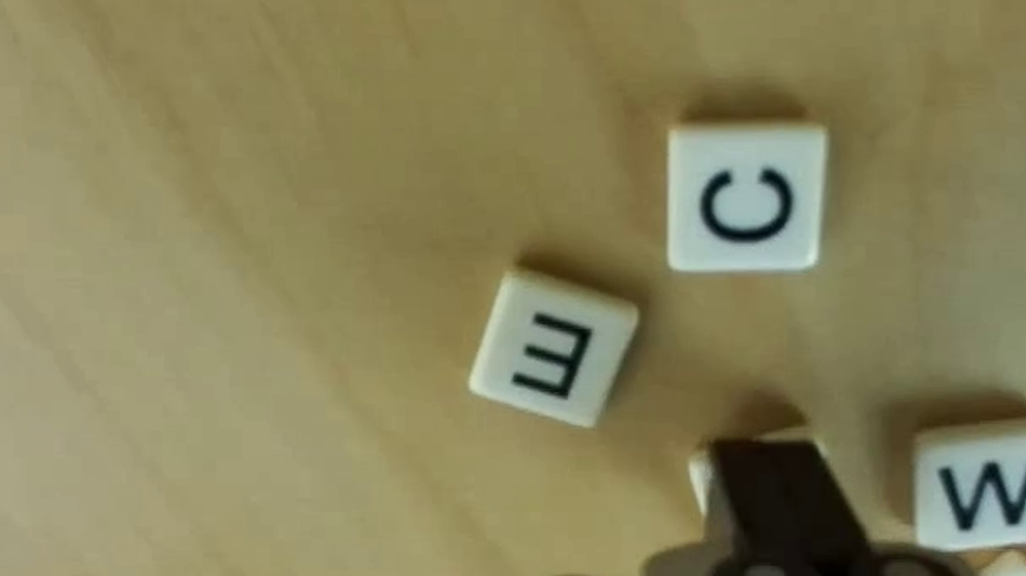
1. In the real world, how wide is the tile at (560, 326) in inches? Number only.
0.7
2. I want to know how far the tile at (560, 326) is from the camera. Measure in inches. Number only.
6.4
